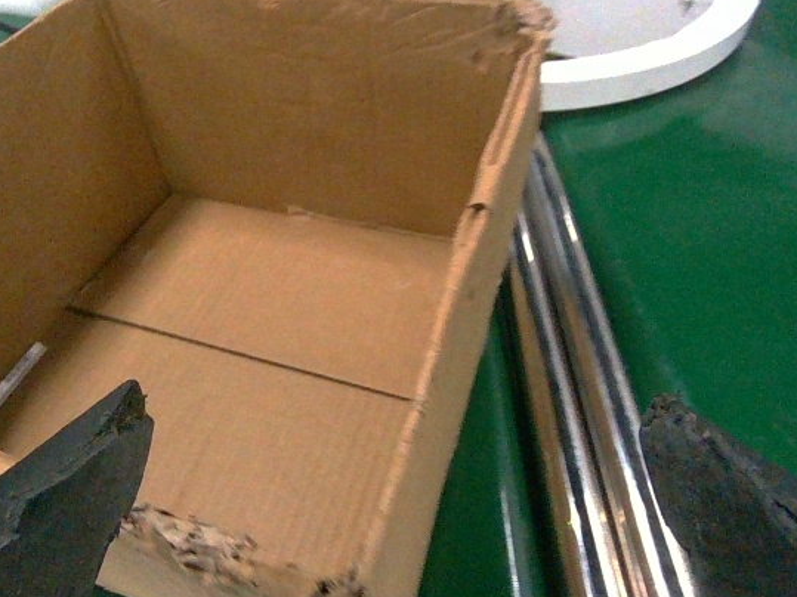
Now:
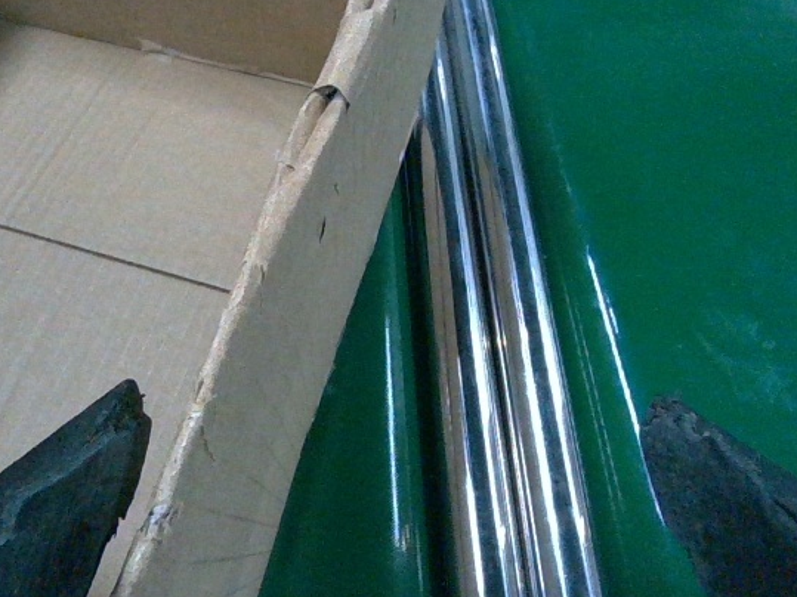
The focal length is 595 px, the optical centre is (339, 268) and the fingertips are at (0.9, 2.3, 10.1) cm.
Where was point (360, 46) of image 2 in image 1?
[492, 183]
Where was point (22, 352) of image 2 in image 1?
[204, 433]
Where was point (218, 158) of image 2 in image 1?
[351, 289]
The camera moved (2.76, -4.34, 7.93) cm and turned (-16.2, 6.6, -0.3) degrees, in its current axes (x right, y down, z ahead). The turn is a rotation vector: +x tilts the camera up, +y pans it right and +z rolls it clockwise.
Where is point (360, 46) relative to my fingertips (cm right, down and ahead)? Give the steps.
Same point in image 1: (492, 183)
Lens distortion: small
With the camera's turn undone = (492, 183) rotated by (16.2, -6.6, 0.3) degrees = (431, 4)
Shift in x = 431 - 360 = 71 px
Pixels from centre = 431 - 339 = 92 px
Depth = (focal length * move right - pixels from centre * move ahead) / shift = (595 * 2.76 - 92 * 7.93) / 71 = (1642.2 - 729.56) / 71 = 912.64 / 71 = 12.9 cm
Right of the camera = (x - centre x) * depth / focal length = (360 - 339) * 12.9 / 595 = 0.5 cm
Down from the camera = (y - centre y) * depth / focal length = (46 - 268) * 12.9 / 595 = -4.8 cm
From the fingertips = (right, down, depth) - fingertips = (0.5, -4.8, 12.9) - (0.9, 2.3, 10.1) = (-0.4, -7.1, 2.8) cm
Between the fingers? no
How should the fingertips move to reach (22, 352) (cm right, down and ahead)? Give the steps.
Same point in image 1: (204, 433)
Lens distortion: small
With the camera's turn undone = (204, 433) rotated by (16.2, -6.6, 0.3) degrees = (135, 262)
Shift in x = 135 - 22 = 113 px
Pixels from centre = 135 - 339 = -204 px
Depth = (focal length * move right - pixels from centre * move ahead) / shift = (595 * 2.76 - (-204) * 7.93) / 113 = (1642.2 - (-1617.72)) / 113 = 3259.92 / 113 = 28.8 cm
Right of the camera = (x - centre x) * depth / focal length = (22 - 339) * 28.8 / 595 = -15.3 cm
Down from the camera = (y - centre y) * depth / focal length = (352 - 268) * 28.8 / 595 = 4.1 cm
From the fingertips = (right, down, depth) - fingertips = (-15.3, 4.1, 28.8) - (0.9, 2.3, 10.1) = (-16.2, 1.8, 18.7) cm
Between the fingers? no
